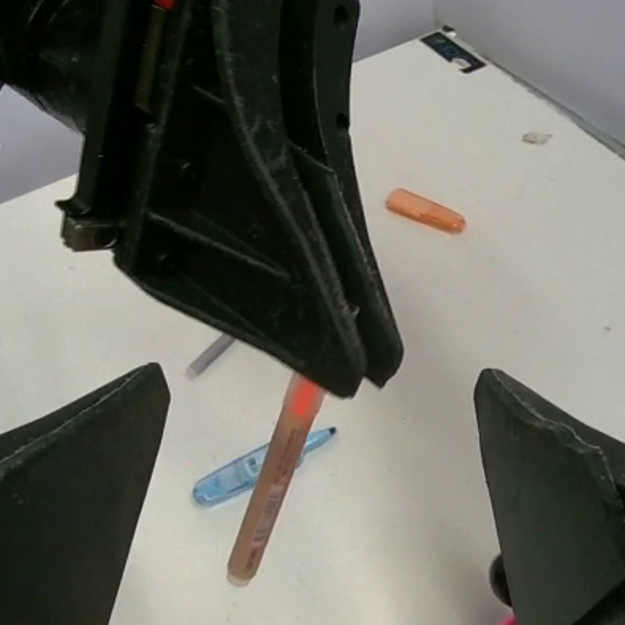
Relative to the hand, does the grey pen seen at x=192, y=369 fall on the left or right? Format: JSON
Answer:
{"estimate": "left"}
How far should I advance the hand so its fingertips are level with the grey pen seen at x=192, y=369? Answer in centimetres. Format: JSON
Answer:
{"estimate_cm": 22.4}
